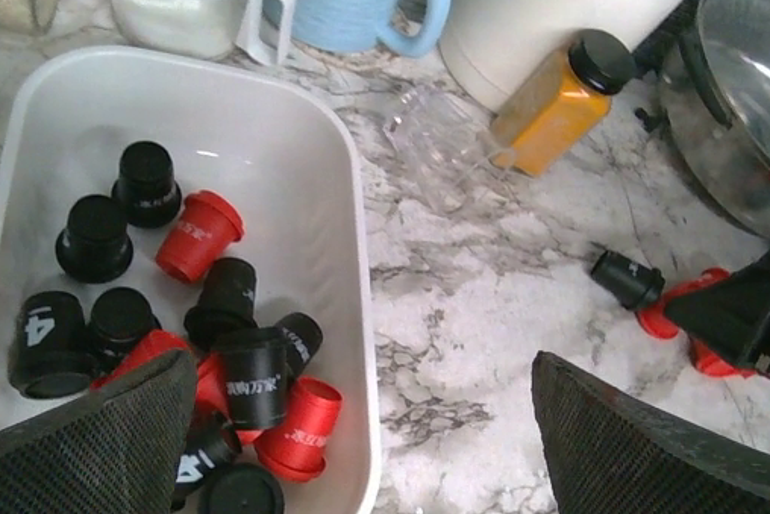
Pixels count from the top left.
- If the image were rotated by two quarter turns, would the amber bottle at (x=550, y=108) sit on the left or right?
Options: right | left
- left
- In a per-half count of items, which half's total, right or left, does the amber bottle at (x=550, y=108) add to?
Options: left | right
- right
